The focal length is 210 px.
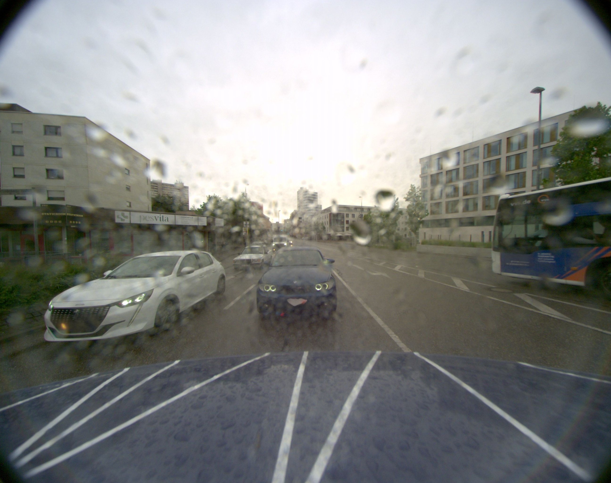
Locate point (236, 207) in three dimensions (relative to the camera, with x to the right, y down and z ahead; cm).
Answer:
(-1447, -740, 4394)

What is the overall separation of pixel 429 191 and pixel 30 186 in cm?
6713

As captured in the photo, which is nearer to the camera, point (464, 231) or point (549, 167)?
point (549, 167)

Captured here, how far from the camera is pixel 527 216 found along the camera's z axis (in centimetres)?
622

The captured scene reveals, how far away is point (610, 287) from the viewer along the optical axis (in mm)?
4777

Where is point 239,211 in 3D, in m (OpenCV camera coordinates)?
(-12.79, -6.09, 40.97)

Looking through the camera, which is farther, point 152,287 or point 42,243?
point 42,243

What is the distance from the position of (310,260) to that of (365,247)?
32.6 meters

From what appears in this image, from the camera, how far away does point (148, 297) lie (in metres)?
3.69

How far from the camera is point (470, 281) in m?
8.22

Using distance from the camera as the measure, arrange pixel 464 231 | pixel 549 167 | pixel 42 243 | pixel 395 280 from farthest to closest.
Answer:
pixel 464 231 → pixel 42 243 → pixel 549 167 → pixel 395 280

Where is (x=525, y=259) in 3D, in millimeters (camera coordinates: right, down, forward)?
(6377, 458, 6269)

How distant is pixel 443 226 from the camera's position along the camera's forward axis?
156 ft

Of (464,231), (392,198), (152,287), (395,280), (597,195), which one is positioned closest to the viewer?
(152,287)

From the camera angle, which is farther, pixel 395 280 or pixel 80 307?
pixel 395 280

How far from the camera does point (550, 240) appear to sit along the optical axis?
603 cm

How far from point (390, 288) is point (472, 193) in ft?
157

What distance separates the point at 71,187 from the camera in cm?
2768

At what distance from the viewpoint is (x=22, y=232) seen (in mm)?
14483

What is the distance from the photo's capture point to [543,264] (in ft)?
19.2

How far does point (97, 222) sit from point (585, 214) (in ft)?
73.9

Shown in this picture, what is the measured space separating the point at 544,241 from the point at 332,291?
21.1ft

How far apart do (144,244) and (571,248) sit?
901 inches
